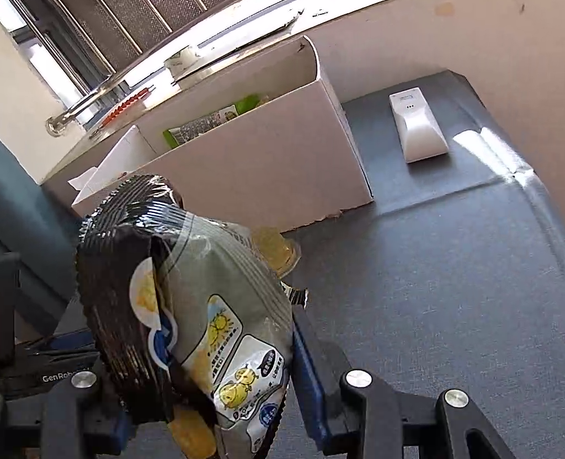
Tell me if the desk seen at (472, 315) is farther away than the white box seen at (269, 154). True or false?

false

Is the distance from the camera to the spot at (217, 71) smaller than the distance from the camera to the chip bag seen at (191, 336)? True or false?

false

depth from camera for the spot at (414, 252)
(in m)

around 0.238 m

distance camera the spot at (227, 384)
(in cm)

around 8.3 cm

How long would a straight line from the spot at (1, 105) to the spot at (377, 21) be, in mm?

around 894 mm

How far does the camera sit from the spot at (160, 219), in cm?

around 8.0 cm

